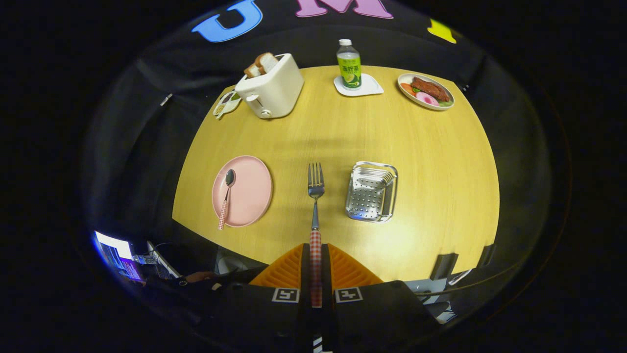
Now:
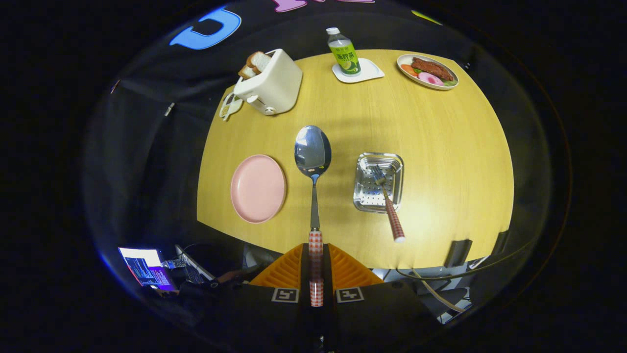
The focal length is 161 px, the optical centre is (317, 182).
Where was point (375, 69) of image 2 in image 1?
[375, 85]
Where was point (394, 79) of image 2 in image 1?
[391, 96]
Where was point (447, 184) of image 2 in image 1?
[435, 198]
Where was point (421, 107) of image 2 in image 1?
[415, 125]
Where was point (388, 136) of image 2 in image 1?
[380, 150]
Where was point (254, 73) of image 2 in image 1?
[259, 73]
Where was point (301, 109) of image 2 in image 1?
[297, 116]
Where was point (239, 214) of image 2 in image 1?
[219, 215]
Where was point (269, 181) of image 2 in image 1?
[255, 184]
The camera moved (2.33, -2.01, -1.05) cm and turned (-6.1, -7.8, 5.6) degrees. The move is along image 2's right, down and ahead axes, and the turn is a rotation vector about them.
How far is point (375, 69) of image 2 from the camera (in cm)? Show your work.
Match in image 1: (375, 85)
Lens distortion: too large to triangulate
Depth by eye: about 33.9 cm
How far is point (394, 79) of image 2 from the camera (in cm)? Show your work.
Match in image 1: (391, 96)
Lens distortion: too large to triangulate
Depth by eye: about 32.8 cm
